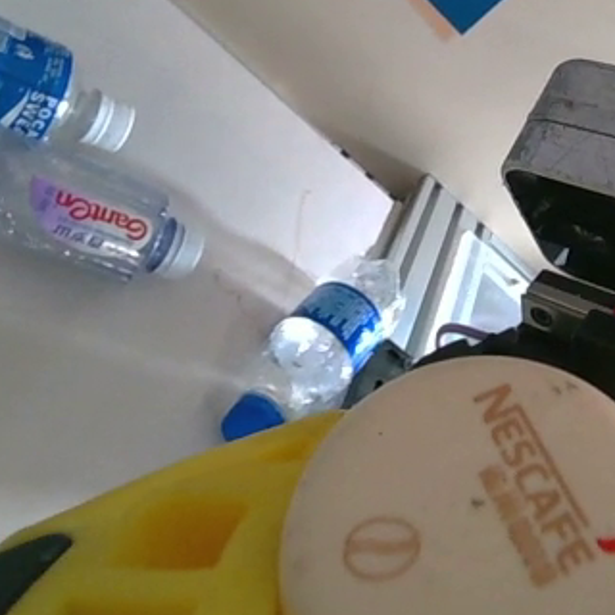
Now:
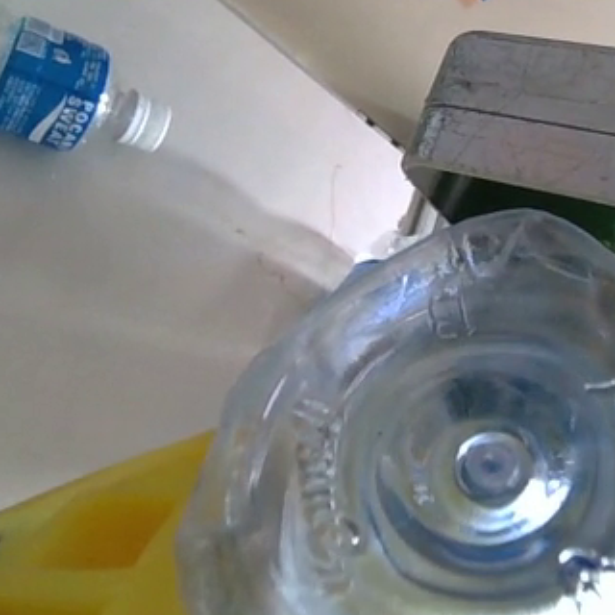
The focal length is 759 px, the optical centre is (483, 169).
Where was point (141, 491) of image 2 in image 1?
on the gripper
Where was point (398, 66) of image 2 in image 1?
[371, 98]
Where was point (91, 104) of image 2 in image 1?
[54, 100]
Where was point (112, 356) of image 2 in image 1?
[52, 363]
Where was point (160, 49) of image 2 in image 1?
[132, 63]
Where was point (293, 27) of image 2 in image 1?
[271, 56]
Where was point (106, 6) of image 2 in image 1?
[80, 19]
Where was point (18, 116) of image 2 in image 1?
out of view
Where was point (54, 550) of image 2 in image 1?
on the gripper
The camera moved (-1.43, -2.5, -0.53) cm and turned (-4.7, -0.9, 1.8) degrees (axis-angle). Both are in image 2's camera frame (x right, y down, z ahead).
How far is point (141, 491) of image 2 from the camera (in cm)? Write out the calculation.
Match in image 1: it moves with the camera, so can't triangulate
Depth by eye ~ 7.1 cm
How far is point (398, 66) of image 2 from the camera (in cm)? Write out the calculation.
Match in image 1: (371, 98)
Lens distortion: small
Without the rotation = (371, 98) rotated by (4.7, 0.9, -1.8) degrees = (379, 38)
Disparity in y = 38 - 66 = -28 px
Pixels from centre = 38 - 169 = -131 px
Depth = (focal length * move down - pixels from centre * move ahead) / disparity = (759 * (-2.5) - (-131) * (-0.53)) / (-28) = (-1897.5 - 69.43) / (-28) = -1966.93 / (-28) = 70.2 cm
